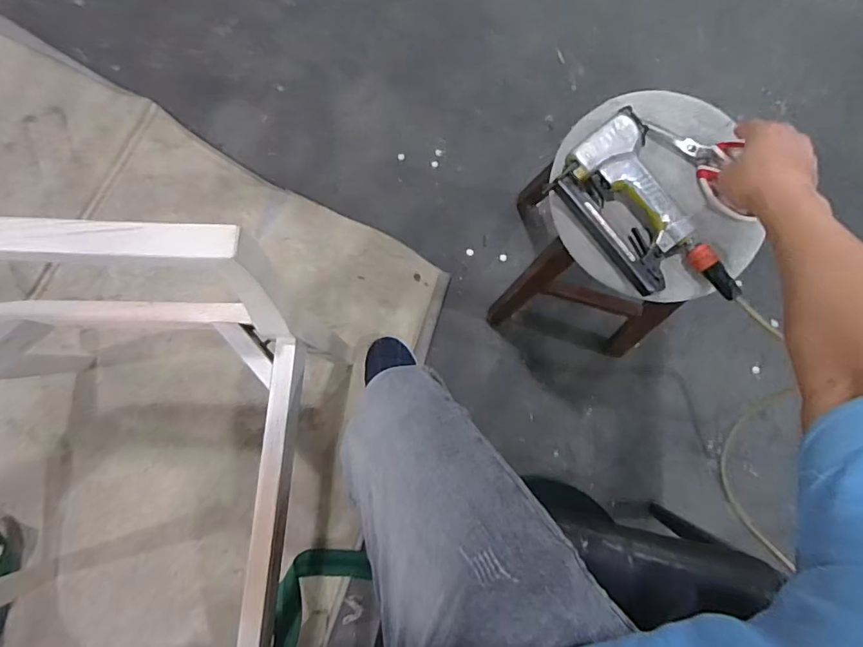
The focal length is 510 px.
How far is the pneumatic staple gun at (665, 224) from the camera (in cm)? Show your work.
Endpoints: (617, 110), (734, 300)
Actual size: about 26.4 cm
Size in pixels = sqrt((734 - 617)^2 + (300 - 110)^2) = 223 px
Distance from the camera = focal length * actual size / size in pixels = 510 * 26.4 / 223 = 60.4 cm
